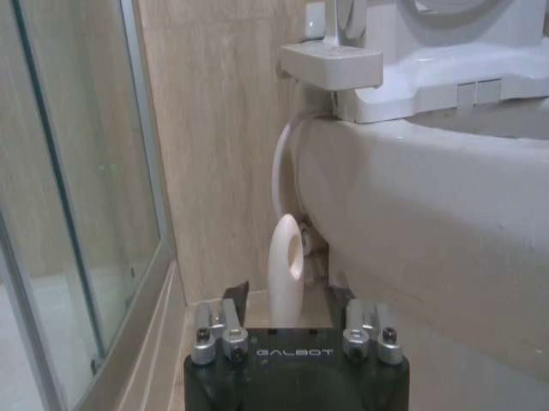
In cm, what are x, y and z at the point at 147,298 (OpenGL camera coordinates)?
(-24.2, -12.7, -52.8)

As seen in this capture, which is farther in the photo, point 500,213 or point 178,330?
point 178,330

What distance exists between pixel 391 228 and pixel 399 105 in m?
0.146

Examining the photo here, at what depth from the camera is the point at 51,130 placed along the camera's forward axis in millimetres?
340

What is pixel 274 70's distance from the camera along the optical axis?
2.386 ft

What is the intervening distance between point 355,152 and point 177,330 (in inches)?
18.48

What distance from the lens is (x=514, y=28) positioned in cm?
45.5

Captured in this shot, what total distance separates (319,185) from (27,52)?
1.385ft

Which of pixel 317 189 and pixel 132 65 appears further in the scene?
pixel 132 65

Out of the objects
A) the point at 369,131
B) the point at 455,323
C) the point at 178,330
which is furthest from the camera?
the point at 178,330

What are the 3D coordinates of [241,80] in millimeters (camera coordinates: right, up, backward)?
(-86, 247, -712)

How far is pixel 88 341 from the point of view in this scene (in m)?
0.358

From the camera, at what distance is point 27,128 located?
287mm

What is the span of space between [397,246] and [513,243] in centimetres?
13.0

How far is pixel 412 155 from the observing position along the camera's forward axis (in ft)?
1.051

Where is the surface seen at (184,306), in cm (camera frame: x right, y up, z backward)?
(-22.4, -18.2, -69.0)

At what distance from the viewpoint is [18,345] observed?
10.85 inches

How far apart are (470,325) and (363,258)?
158 mm

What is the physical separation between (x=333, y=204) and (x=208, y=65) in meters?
0.437

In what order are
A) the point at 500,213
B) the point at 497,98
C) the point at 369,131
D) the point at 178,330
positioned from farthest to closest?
the point at 178,330 → the point at 497,98 → the point at 369,131 → the point at 500,213

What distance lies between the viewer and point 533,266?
0.781 feet

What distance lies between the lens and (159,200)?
27.08 inches

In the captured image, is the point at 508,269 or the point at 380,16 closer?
the point at 508,269
